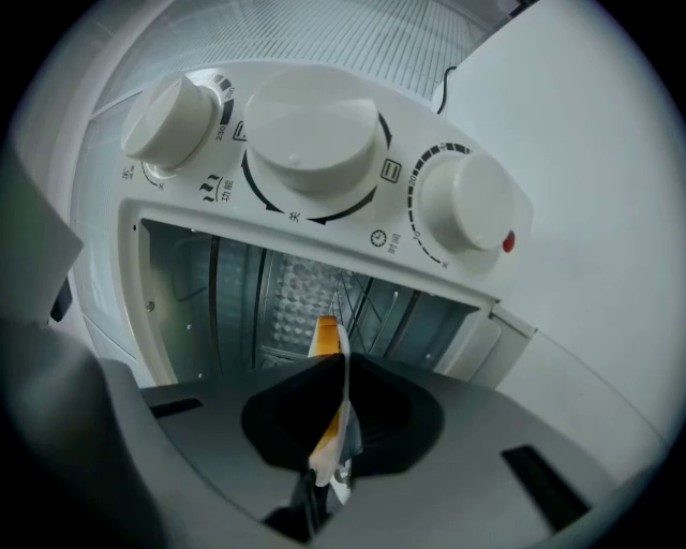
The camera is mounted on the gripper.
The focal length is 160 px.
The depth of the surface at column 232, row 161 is 0.043 meters.
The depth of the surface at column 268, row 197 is 0.049 meters.
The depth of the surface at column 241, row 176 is 0.045 meters.
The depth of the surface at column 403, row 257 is 0.062 meters.
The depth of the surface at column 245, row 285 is 0.255 meters.
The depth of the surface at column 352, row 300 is 0.339 meters.
